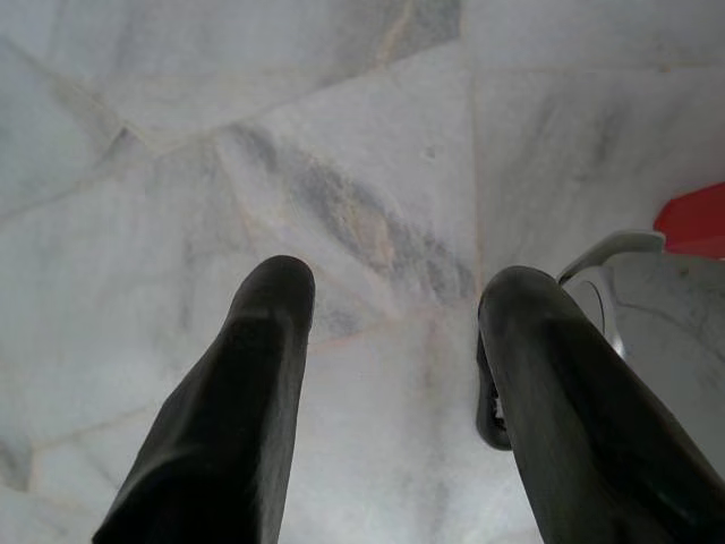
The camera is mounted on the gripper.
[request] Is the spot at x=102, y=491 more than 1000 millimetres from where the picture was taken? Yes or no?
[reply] No
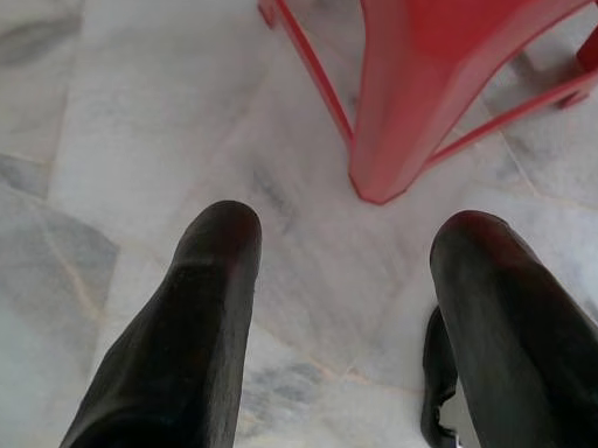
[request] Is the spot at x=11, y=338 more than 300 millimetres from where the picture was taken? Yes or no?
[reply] Yes
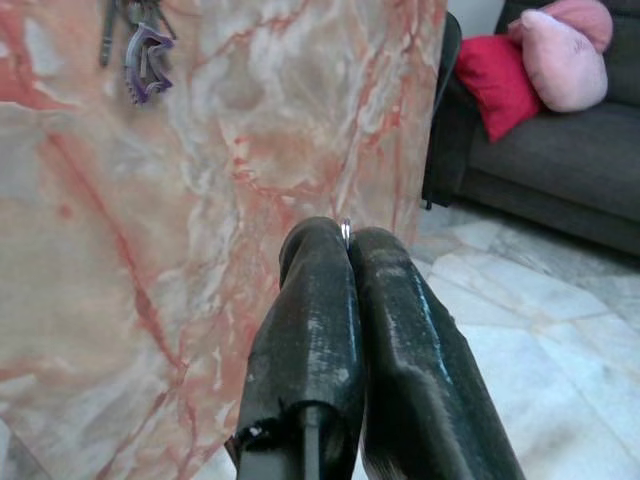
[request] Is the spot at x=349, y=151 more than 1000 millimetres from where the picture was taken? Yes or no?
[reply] No
